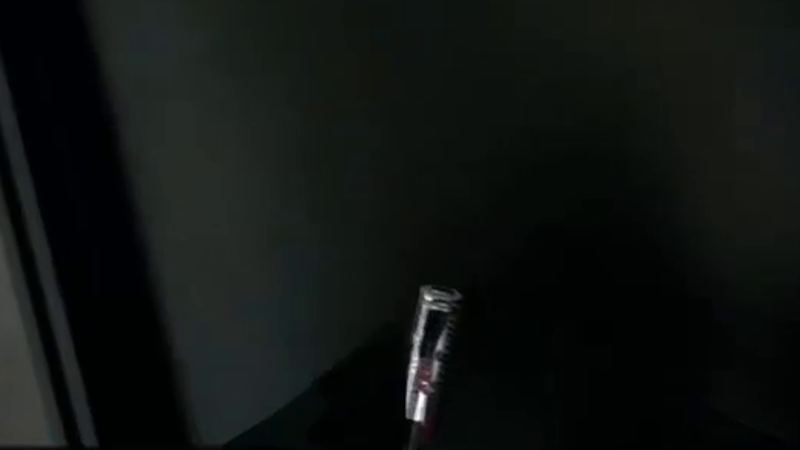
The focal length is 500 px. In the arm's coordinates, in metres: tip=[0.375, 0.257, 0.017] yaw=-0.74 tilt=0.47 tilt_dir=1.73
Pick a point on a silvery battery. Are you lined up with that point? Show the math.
Silvery battery: at (433, 346)
Going straight down, the gripper lands at: (476, 337)
Error right in the image ≈ -0.010 m
Error up in the image ≈ -0.002 m
Image right, in the arm's axes = (cos(yaw), sin(yaw)) = (cos(-0.74), sin(-0.74)) = (0.738, -0.674)
Image up, in the arm's axes = (-sin(yaw), cos(yaw)) = (0.674, 0.738)
Move = error right * image right + error up * image up = -0.010 * (0.738, -0.674) + (-0.002) * (0.674, 0.738) = (-0.009, 0.005) m
New position = tip + move = (0.375, 0.257) + (-0.009, 0.005) = (0.366, 0.262) m
Distance to move = sqrt((-0.009)^2 + 0.005^2) = 0.010 m
Lined up (within 0.02 m)? 0.010 < 0.02, so yes
